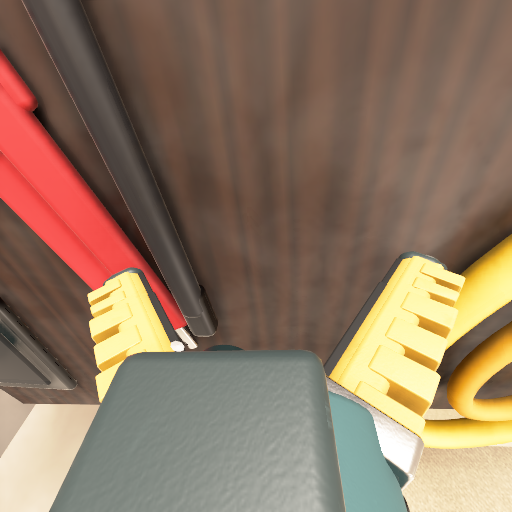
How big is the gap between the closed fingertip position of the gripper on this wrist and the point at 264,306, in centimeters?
6.9

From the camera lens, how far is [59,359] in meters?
0.262

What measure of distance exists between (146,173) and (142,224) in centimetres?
2.6

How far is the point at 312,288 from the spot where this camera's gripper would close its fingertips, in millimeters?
61

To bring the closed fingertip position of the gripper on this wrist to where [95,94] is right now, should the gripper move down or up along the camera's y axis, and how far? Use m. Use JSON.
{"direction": "up", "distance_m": 0.074}

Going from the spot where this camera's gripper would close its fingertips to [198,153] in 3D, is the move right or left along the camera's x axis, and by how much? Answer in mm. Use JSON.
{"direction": "left", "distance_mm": 32}

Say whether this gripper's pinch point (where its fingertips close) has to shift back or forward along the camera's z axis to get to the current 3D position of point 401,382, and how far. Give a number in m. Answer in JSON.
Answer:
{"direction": "back", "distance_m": 0.060}

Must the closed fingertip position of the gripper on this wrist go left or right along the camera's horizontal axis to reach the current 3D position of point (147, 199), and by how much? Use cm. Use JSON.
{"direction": "left", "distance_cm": 5.7}

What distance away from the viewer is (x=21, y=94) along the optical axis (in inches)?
4.32

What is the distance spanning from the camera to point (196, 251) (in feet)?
0.542

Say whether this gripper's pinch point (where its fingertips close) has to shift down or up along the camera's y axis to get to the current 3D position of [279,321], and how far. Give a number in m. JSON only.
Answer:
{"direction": "down", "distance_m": 0.037}

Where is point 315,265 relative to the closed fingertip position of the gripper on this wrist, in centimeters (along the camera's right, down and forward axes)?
(3.2, -0.7, 3.7)

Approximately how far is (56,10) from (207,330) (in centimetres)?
17.1

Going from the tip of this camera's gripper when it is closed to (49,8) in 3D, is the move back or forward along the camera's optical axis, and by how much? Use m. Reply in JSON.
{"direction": "back", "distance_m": 0.043}

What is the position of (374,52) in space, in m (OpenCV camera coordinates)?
(0.044, -0.076, 0.100)

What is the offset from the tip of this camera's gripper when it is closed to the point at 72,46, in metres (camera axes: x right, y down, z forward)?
(-0.068, -0.086, -0.037)

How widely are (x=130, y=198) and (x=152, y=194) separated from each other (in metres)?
0.010

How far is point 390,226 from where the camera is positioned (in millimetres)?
146

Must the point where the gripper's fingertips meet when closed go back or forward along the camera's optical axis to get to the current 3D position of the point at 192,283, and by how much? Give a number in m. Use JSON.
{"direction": "forward", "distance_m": 0.035}

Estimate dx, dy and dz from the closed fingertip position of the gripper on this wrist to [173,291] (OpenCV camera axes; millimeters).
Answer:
(-56, 9, 36)
